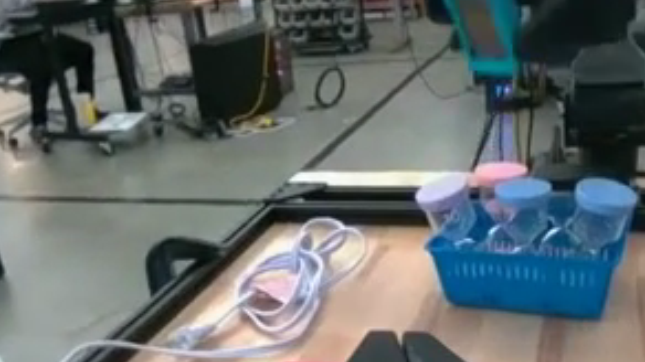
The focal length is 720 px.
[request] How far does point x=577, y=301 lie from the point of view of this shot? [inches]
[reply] The depth is 21.5in.
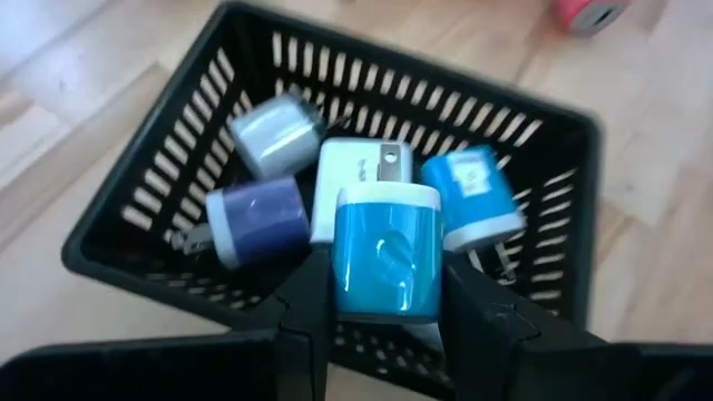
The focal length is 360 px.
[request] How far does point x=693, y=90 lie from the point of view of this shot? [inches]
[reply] The depth is 8.7in.
